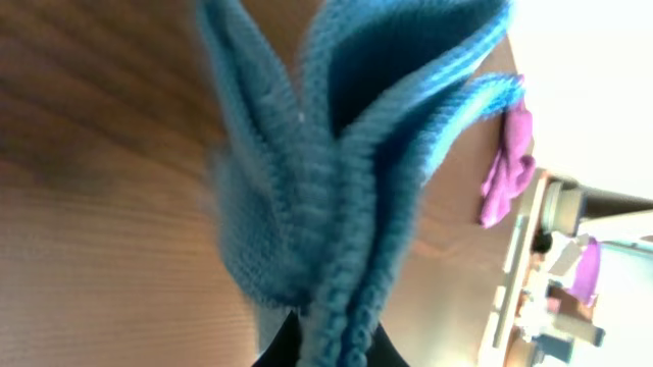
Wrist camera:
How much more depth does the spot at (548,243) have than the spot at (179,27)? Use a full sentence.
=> The additional distance from the camera to the spot at (548,243), beyond the spot at (179,27), is 1.032 m.
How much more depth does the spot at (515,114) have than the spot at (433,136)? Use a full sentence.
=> The additional distance from the camera to the spot at (515,114), beyond the spot at (433,136), is 0.442 m.
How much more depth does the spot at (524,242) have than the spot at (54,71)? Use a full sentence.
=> The additional distance from the camera to the spot at (524,242), beyond the spot at (54,71), is 0.982 m.
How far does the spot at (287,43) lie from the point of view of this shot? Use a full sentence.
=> The camera is separated from the spot at (287,43) by 0.176 m.
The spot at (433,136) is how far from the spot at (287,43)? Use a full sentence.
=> distance from the spot at (287,43) to the spot at (433,136) is roughly 0.117 m
